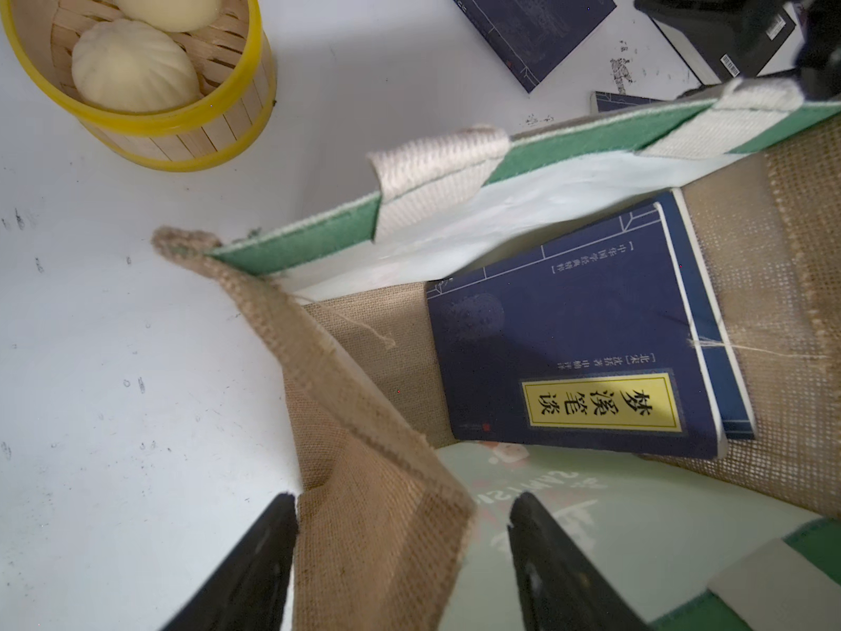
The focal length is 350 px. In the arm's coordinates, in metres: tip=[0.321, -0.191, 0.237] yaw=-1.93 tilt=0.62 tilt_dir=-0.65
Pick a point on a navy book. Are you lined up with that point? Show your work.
Navy book: at (584, 351)
Going straight down, the gripper lands at: (351, 403)
Error right in the picture ≈ 0.138 m
Error up in the picture ≈ 0.040 m
Picture right, in the arm's axes = (cos(yaw), sin(yaw)) = (cos(-1.93), sin(-1.93)) = (-0.352, -0.936)
Picture up, in the arm's axes = (-sin(yaw), cos(yaw)) = (0.936, -0.352)
Move = error right · picture right + error up · picture up = 0.138 · (-0.352, -0.936) + 0.040 · (0.936, -0.352) = (-0.011, -0.143) m
Target = tip + move = (0.321, -0.191) + (-0.011, -0.143) = (0.310, -0.334) m
Length of the move = √((-0.011)² + (-0.143)²) = 0.143 m
Lined up (within 0.02 m)? 0.143 ≥ 0.02, so no
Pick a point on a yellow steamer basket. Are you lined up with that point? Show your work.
Yellow steamer basket: at (188, 139)
Going straight down, the gripper lands at: (351, 403)
Error right in the picture ≈ -0.125 m
Error up in the picture ≈ 0.191 m
Picture right, in the arm's axes = (cos(yaw), sin(yaw)) = (cos(-1.93), sin(-1.93)) = (-0.352, -0.936)
Picture up, in the arm's axes = (-sin(yaw), cos(yaw)) = (0.936, -0.352)
Move = error right · picture right + error up · picture up = -0.125 · (-0.352, -0.936) + 0.191 · (0.936, -0.352) = (0.223, 0.050) m
Target = tip + move = (0.321, -0.191) + (0.223, 0.050) = (0.544, -0.141) m
Length of the move = √(0.223² + 0.050²) = 0.229 m
Lined up (within 0.02 m)? 0.229 ≥ 0.02, so no
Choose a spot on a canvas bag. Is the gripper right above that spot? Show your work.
Canvas bag: at (798, 240)
Going straight down, the gripper lands at: (351, 403)
Error right in the picture ≈ 0.182 m
Error up in the picture ≈ 0.084 m
Picture right, in the arm's axes = (cos(yaw), sin(yaw)) = (cos(-1.93), sin(-1.93)) = (-0.352, -0.936)
Picture up, in the arm's axes = (-sin(yaw), cos(yaw)) = (0.936, -0.352)
Move = error right · picture right + error up · picture up = 0.182 · (-0.352, -0.936) + 0.084 · (0.936, -0.352) = (0.015, -0.200) m
Target = tip + move = (0.321, -0.191) + (0.015, -0.200) = (0.336, -0.391) m
Length of the move = √(0.015² + (-0.200)²) = 0.201 m
Lined up (within 0.02 m)? 0.201 ≥ 0.02, so no
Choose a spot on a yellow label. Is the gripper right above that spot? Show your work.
Yellow label: at (626, 401)
Going straight down, the gripper lands at: (351, 403)
Error right in the picture ≈ 0.152 m
Error up in the picture ≈ 0.012 m
Picture right, in the arm's axes = (cos(yaw), sin(yaw)) = (cos(-1.93), sin(-1.93)) = (-0.352, -0.936)
Picture up, in the arm's axes = (-sin(yaw), cos(yaw)) = (0.936, -0.352)
Move = error right · picture right + error up · picture up = 0.152 · (-0.352, -0.936) + 0.012 · (0.936, -0.352) = (-0.042, -0.146) m
Target = tip + move = (0.321, -0.191) + (-0.042, -0.146) = (0.279, -0.337) m
Length of the move = √((-0.042)² + (-0.146)²) = 0.152 m
Lined up (within 0.02 m)? 0.152 ≥ 0.02, so no
